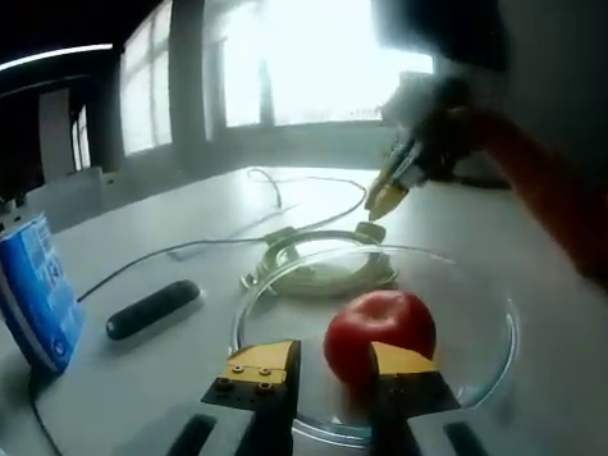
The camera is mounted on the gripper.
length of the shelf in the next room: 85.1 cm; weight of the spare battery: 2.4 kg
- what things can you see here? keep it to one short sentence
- there's a red tomato-like thing, a clear round dish, a blue and white box, a dark rounded stick-like object, a pale ring-shaped object, a thin cable and some gripper parts.
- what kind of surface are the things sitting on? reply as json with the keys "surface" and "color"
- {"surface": "table", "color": "white"}
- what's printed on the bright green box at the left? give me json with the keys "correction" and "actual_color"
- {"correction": "the box at the left isn't green", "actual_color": "blue and white"}
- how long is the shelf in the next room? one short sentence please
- the shelf in the next room is 85.1 cm long.
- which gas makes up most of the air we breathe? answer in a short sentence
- nitrogen makes up most of the air we breathe.
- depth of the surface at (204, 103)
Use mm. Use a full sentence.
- The surface at (204, 103) appears at a camera distance of 2039 millimetres.
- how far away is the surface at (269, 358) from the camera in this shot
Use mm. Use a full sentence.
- The surface at (269, 358) is at a depth of 95 millimetres.
